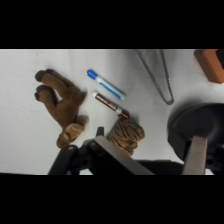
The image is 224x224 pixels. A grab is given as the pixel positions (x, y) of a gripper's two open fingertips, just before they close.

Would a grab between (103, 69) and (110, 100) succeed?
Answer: No

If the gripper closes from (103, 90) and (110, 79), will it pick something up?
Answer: Yes

